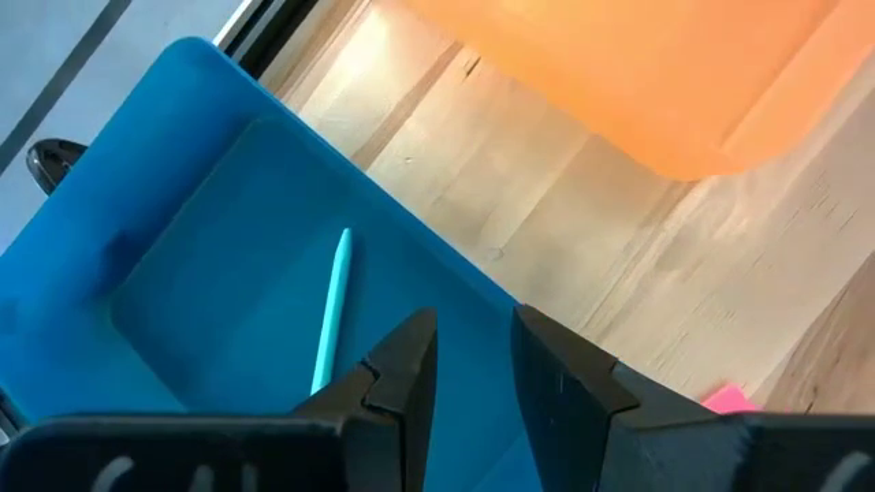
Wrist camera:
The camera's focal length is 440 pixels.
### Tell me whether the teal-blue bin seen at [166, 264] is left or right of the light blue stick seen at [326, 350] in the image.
left

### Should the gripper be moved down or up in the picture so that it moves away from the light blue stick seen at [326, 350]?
up

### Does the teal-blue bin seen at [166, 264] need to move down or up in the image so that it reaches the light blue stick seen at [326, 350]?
down

